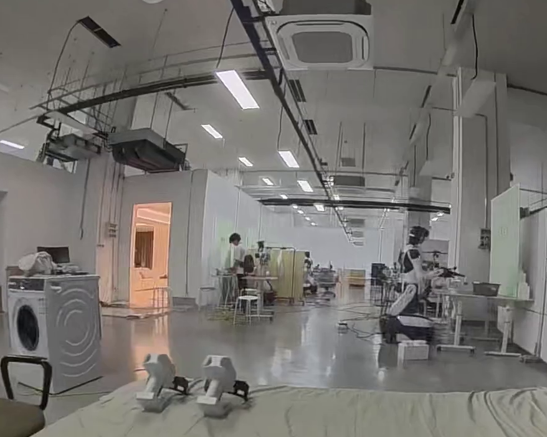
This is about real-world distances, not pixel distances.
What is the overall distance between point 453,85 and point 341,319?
5.017m

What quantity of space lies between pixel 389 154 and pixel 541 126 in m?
3.478

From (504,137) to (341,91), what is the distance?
3.572 metres

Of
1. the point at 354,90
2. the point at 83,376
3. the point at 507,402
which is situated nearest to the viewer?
the point at 507,402

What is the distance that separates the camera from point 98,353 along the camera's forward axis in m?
2.567

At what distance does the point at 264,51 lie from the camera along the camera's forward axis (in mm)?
4366

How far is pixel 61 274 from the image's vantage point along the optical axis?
2351 mm

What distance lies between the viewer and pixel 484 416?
2.702ft

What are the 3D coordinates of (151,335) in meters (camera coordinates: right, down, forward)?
(-1.720, 1.476, 4.553)

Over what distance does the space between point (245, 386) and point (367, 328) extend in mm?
4278

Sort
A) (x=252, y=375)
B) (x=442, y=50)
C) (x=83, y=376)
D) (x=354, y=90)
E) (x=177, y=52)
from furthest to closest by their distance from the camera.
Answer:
(x=354, y=90) → (x=177, y=52) → (x=442, y=50) → (x=252, y=375) → (x=83, y=376)

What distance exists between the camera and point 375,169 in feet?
26.250

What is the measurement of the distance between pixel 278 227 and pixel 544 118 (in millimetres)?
6216

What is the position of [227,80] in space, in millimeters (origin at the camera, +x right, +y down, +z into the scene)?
(-690, -1875, 4696)

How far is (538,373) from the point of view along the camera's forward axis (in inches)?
97.05

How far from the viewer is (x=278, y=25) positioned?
10.753 ft

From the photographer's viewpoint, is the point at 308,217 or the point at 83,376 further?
the point at 308,217

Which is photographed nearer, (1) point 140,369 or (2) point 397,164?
(1) point 140,369

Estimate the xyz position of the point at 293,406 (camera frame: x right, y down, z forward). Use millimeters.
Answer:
(45, 599, 1029)

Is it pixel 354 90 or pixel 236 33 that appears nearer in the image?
pixel 236 33

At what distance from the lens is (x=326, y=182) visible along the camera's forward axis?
8.117 metres

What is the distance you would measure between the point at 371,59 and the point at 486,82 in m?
1.638

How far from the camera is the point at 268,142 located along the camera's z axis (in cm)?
822.3
